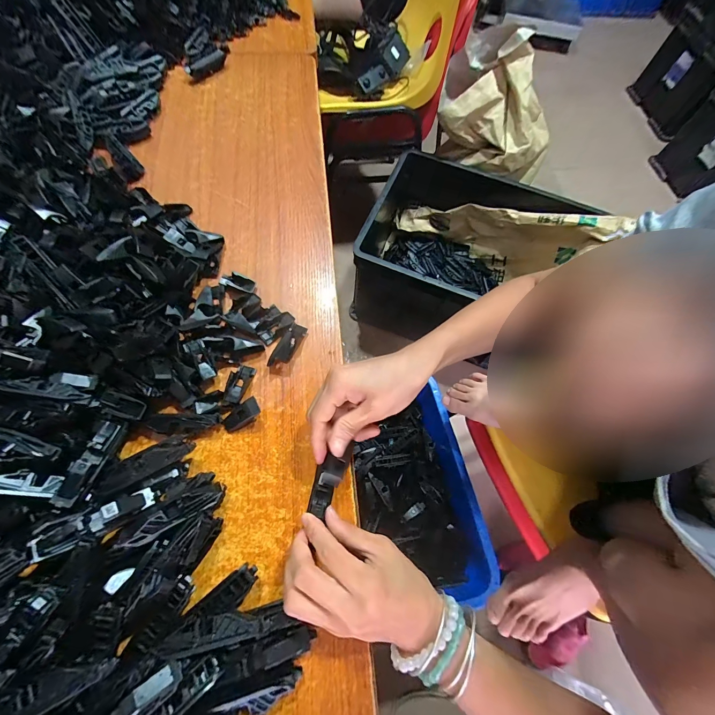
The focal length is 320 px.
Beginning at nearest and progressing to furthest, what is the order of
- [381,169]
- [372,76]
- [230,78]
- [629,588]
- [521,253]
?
1. [629,588]
2. [230,78]
3. [372,76]
4. [521,253]
5. [381,169]

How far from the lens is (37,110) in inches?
15.31

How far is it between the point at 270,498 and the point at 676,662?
11.24 inches

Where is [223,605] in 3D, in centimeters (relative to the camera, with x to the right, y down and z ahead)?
(-9.9, 18.3, 23.5)

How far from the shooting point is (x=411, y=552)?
0.584 metres

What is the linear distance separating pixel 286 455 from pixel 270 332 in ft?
0.427

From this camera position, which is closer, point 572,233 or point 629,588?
point 629,588

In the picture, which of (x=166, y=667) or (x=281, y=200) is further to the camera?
(x=281, y=200)

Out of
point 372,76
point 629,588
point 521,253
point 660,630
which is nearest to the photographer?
point 660,630

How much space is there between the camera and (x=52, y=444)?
0.260 metres

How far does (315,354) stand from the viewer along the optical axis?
342 millimetres

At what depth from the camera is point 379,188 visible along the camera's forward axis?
1.022m

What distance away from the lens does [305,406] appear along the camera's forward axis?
1.049 feet

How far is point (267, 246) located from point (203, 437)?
0.764 ft

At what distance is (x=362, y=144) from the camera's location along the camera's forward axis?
2.950 ft

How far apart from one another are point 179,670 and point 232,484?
0.121 metres

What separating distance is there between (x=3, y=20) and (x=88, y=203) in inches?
10.69

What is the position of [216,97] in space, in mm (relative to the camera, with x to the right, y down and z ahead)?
(-216, -399, 488)

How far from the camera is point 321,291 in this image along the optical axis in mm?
369

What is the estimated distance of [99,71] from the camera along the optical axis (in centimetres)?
43.2

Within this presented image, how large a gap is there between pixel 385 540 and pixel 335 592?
58 millimetres

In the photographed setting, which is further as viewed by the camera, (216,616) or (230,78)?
(230,78)

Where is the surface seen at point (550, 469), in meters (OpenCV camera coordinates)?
(0.295, 0.172, 0.488)
